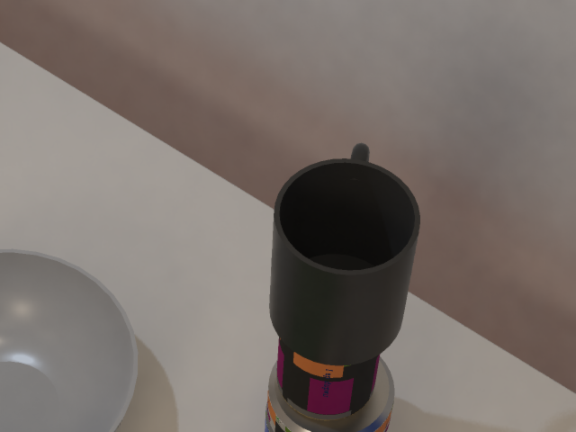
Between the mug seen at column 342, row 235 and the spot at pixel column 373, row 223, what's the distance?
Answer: 1.0 inches
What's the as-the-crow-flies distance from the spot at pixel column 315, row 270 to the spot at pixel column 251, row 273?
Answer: 13.5 inches
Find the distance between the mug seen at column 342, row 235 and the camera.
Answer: 33.8 inches
